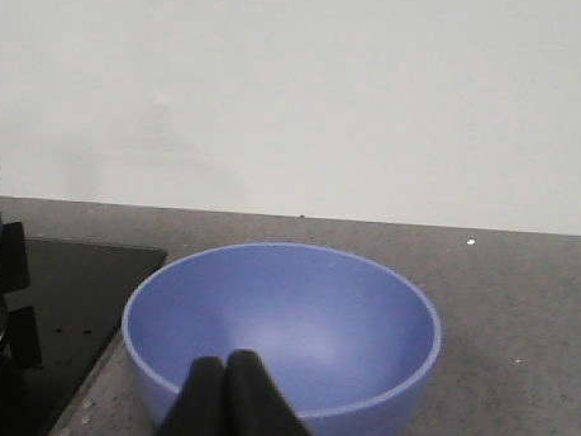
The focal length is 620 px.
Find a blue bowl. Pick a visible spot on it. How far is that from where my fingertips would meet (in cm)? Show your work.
Where the fingertips would meet: pixel (232, 399), depth ≈ 11.7 cm
Blue bowl: pixel (284, 340), depth ≈ 36.1 cm
Forward = object depth - fingertip depth = 36.1 - 11.7 = 24.4 cm
Right of the fingertips ≈ 3.1 cm
Down from the fingertips ≈ 3.2 cm
Total distance = √(forward² + right² + down²) = √(24.4² + 3.1² + 3.2²) = 24.8 cm
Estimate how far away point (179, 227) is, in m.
0.56
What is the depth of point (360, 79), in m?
0.55
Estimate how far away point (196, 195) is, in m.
0.62
